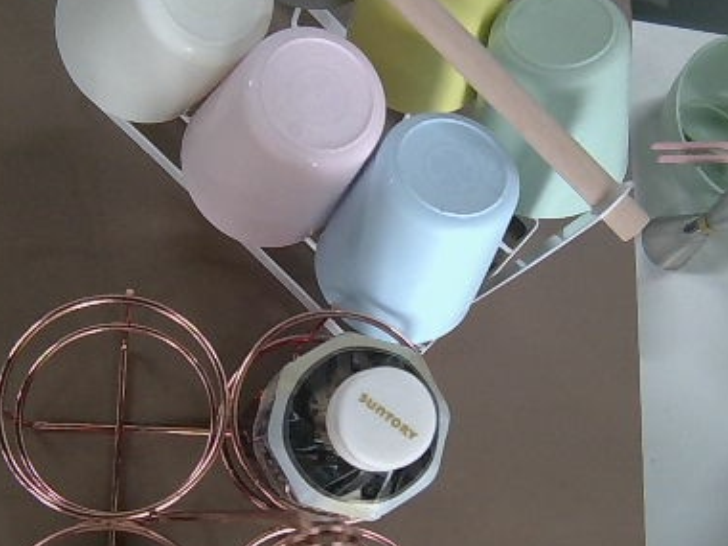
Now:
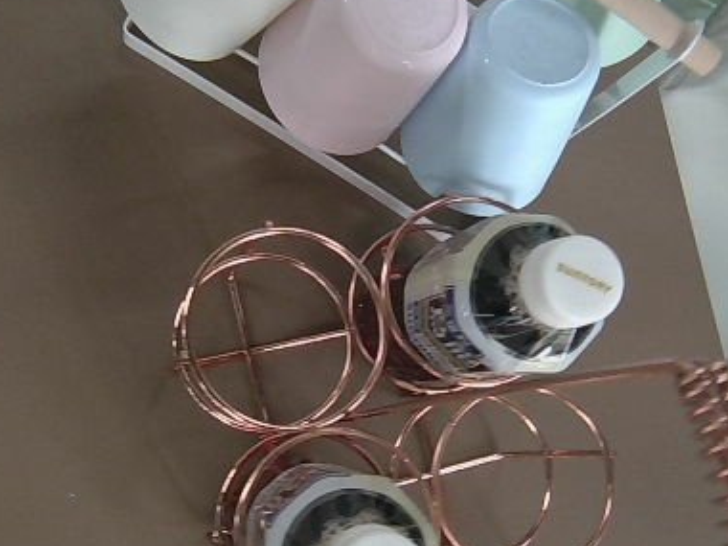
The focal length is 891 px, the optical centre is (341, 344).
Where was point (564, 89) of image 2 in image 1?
[466, 221]
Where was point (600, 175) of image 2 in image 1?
[552, 336]
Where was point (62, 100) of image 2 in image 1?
[6, 133]
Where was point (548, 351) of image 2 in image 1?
[358, 494]
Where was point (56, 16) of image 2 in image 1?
[26, 52]
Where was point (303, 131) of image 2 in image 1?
[208, 210]
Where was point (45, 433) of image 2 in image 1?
out of view
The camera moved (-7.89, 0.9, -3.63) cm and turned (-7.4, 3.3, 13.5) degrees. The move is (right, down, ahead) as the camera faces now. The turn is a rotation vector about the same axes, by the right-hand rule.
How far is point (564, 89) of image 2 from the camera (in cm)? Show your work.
In image 1: (466, 221)
Lens distortion: small
With the camera's turn undone = (466, 221) rotated by (7.4, -3.3, -13.5) degrees = (371, 82)
Parallax in x = 371 - 564 = -193 px
Pixels from centre = 371 - 341 = 30 px
Depth = (focal length * move right - pixels from centre * move ahead) / parallax = (891 * (-7.89) - 30 * (-3.63)) / (-193) = (-7029.99 - (-108.9)) / (-193) = -6921.09 / (-193) = 35.9 cm
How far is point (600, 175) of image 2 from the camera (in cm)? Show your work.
In image 1: (552, 336)
Lens distortion: small
With the camera's turn undone = (552, 336) rotated by (7.4, -3.3, -13.5) degrees = (480, 179)
Parallax in x = 480 - 600 = -120 px
Pixels from centre = 480 - 341 = 139 px
Depth = (focal length * move right - pixels from centre * move ahead) / parallax = (891 * (-7.89) - 139 * (-3.63)) / (-120) = (-7029.99 - (-504.57)) / (-120) = -6525.42 / (-120) = 54.4 cm
